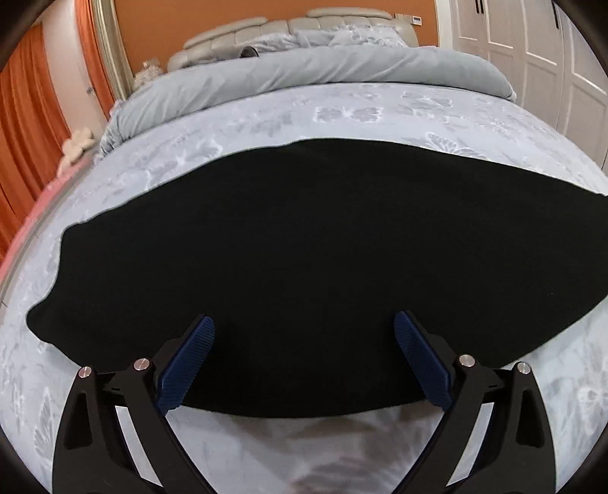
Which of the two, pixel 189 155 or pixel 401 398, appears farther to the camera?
pixel 189 155

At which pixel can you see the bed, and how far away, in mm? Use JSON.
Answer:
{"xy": [380, 113], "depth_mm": 345}

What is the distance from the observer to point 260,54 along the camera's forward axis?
0.906m

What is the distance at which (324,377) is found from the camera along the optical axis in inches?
3.85

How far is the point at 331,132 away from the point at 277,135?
3.24 inches

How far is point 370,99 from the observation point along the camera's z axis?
0.423m

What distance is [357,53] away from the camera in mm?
569

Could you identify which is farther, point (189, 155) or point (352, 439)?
point (189, 155)

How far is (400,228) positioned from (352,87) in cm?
60.6

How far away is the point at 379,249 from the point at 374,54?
2.613ft

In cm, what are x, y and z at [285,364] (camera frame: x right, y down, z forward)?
(-0.8, 5.7, 10.4)

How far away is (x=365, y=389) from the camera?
0.301ft

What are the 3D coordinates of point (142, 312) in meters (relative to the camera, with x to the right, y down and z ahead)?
(-0.110, 0.045, 0.128)

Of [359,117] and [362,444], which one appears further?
[359,117]

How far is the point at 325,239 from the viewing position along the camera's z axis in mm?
147

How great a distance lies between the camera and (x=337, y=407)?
89 mm

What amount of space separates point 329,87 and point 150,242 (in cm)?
63.8

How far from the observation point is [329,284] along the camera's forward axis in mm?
127
